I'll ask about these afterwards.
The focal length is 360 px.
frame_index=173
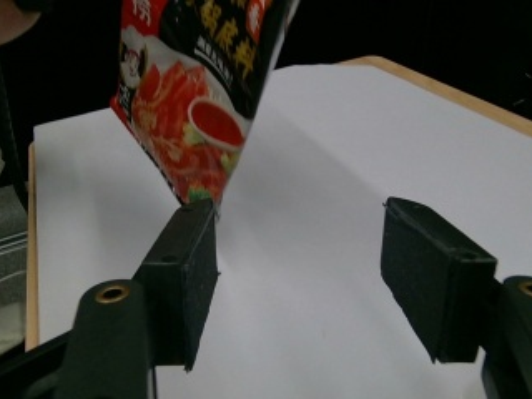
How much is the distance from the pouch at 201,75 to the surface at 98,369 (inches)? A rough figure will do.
Roughly 8 inches.
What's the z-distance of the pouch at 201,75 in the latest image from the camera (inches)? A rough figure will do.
Close to 9 inches.
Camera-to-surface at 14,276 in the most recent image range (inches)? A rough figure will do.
Roughly 46 inches.
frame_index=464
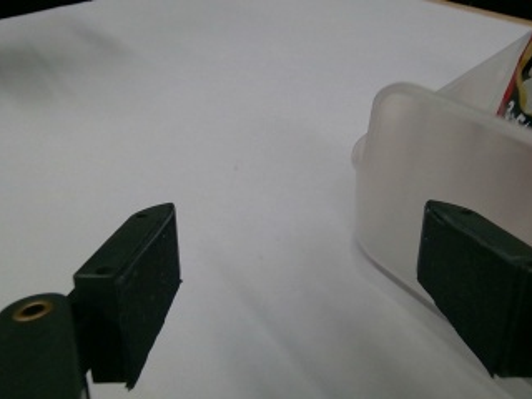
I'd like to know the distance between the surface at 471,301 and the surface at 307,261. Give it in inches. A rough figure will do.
The distance is about 4 inches.
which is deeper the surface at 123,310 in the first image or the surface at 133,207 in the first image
The surface at 133,207 in the first image is the farther one.
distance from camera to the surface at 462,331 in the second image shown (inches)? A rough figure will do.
That's 3 inches.
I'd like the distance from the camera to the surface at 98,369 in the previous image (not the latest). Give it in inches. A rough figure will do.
Close to 2 inches.
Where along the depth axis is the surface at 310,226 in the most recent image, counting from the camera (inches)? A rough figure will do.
Somewhere near 7 inches.
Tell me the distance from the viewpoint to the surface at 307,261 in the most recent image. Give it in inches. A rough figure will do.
The camera is 7 inches from the surface at 307,261 in the most recent image.
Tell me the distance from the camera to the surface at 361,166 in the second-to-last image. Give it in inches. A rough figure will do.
15 inches from the camera.
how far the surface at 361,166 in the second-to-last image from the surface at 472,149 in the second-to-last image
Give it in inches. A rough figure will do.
Around 5 inches, point to point.
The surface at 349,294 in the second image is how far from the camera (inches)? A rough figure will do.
I'd estimate 6 inches.
